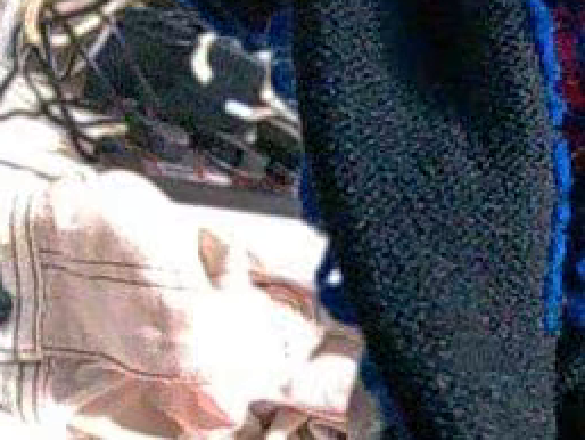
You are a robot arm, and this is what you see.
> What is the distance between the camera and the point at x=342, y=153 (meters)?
It's roughly 0.062 m from the lens.
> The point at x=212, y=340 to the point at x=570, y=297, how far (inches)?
Looks like 11.3 in.
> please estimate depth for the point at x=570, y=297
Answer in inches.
That's 2.9 in.
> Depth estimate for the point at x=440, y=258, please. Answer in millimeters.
The camera is 60 mm from the point at x=440, y=258.
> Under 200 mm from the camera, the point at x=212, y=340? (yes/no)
No
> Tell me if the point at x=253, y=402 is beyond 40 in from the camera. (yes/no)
No
